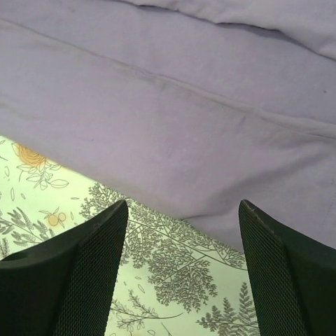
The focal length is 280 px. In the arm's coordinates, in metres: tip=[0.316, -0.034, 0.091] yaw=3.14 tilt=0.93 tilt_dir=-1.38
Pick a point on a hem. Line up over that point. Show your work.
Hem: at (183, 86)
Going straight down, the gripper lands at: (208, 197)
Offset right in the image: about -0.019 m
Offset up in the image: about 0.092 m
Image right, in the arm's axes = (cos(yaw), sin(yaw)) = (cos(3.14), sin(3.14)) = (-1.000, 0.002)
Image up, in the arm's axes = (-sin(yaw), cos(yaw)) = (-0.002, -1.000)
Move = offset right * image right + offset up * image up = -0.019 * (-1.000, 0.002) + 0.092 * (-0.002, -1.000) = (0.019, -0.092) m
Target = tip + move = (0.316, -0.034) + (0.019, -0.092) = (0.335, -0.126) m
Length of the move = sqrt(0.019^2 + (-0.092)^2) = 0.094 m
Lined up before the move (within 0.02 m)? 0.094 >= 0.02, so no
